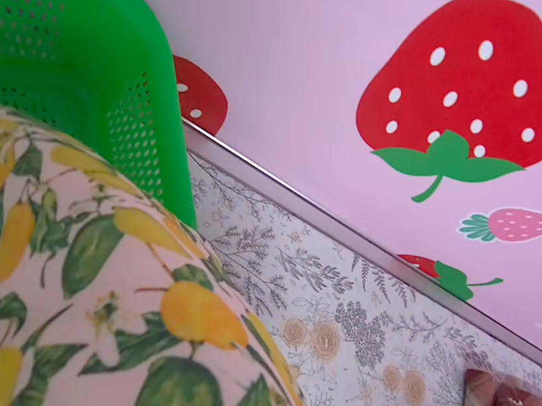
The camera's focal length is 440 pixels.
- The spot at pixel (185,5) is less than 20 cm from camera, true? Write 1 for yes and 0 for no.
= 0
